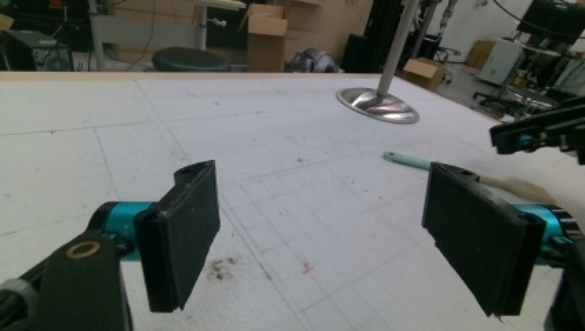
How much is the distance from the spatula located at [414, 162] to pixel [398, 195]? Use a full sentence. The straight-line distance between the spatula located at [414, 162] and pixel [398, 195] is 3.1 in.
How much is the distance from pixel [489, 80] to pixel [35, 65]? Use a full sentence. The straight-line distance between pixel [489, 80] and pixel [35, 65] is 160.8 in.
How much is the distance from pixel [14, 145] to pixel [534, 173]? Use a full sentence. The straight-line distance between pixel [14, 145] and pixel [534, 173] is 23.1 in.
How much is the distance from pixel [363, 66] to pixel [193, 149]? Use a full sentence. The straight-line distance between pixel [363, 66] and pixel [193, 149] is 102.1 in.
